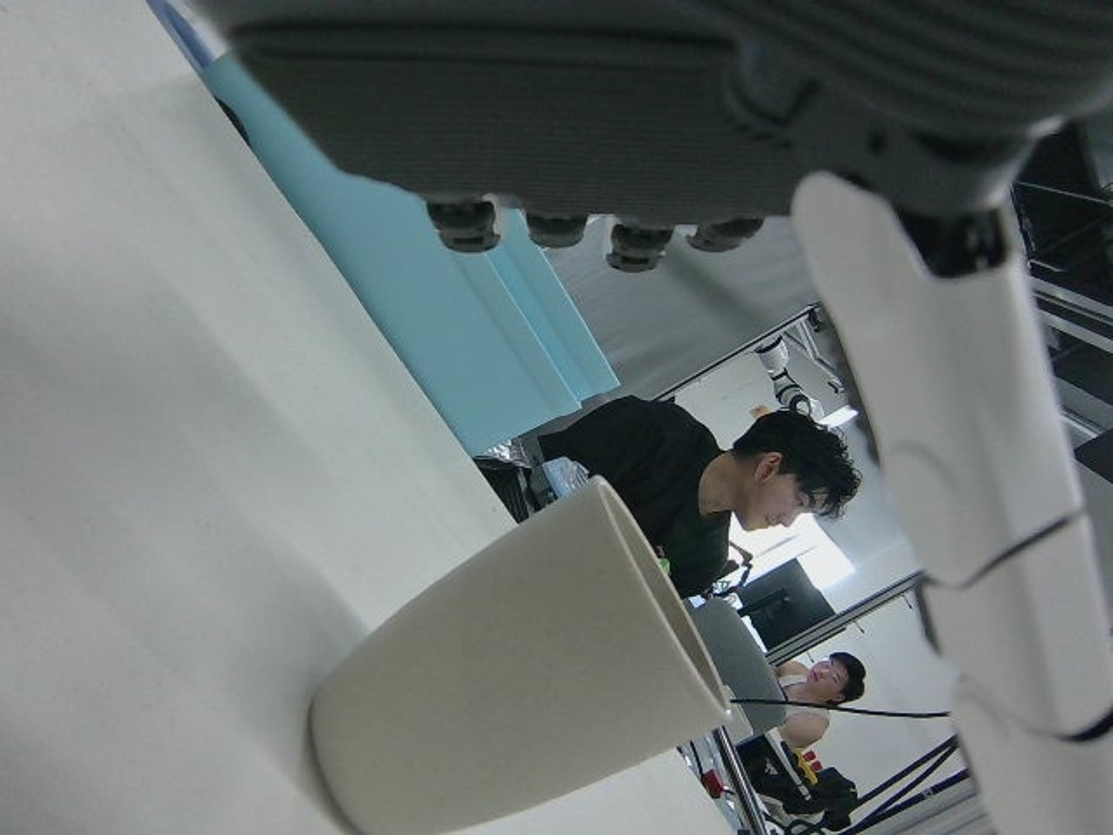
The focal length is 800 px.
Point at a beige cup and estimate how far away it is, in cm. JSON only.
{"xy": [546, 668], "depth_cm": 19.9}
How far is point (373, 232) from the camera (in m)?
0.51
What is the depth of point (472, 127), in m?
0.08
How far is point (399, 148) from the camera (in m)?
0.09
